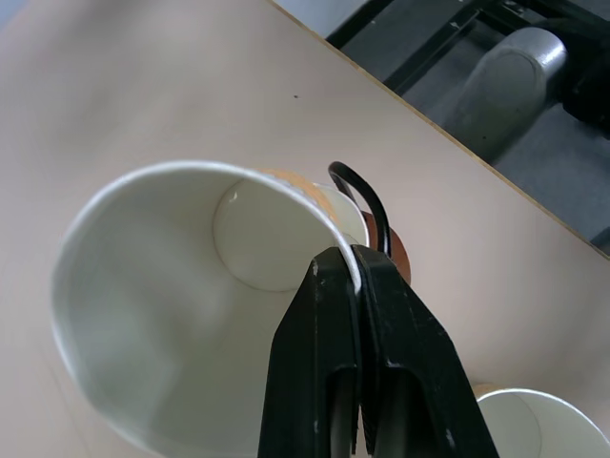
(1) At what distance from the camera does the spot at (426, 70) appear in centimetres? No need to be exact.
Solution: 103cm
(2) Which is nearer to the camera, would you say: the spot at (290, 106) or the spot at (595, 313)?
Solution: the spot at (595, 313)
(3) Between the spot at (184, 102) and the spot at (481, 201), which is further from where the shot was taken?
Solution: the spot at (184, 102)
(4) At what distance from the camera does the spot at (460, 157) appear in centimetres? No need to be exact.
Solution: 29cm
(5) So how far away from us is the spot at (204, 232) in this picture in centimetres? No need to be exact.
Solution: 14cm
